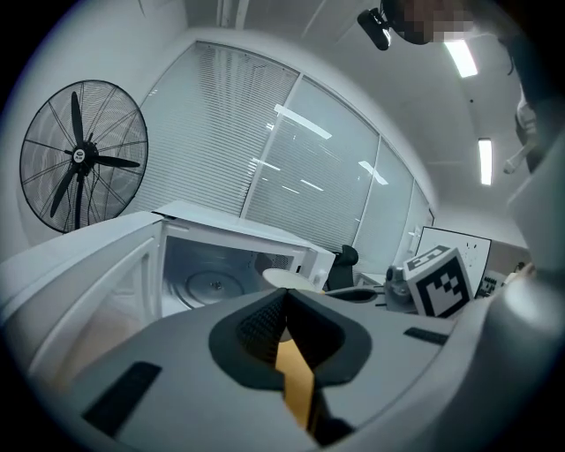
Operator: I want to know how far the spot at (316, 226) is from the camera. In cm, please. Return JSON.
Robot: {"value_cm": 109.3}
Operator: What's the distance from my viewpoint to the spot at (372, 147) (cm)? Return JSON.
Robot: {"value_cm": 121.5}
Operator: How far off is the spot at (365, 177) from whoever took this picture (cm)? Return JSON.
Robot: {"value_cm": 122.2}
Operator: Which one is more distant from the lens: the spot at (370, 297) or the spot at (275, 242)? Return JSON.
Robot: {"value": "spot at (275, 242)"}
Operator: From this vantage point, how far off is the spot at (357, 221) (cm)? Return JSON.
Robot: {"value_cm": 125.3}
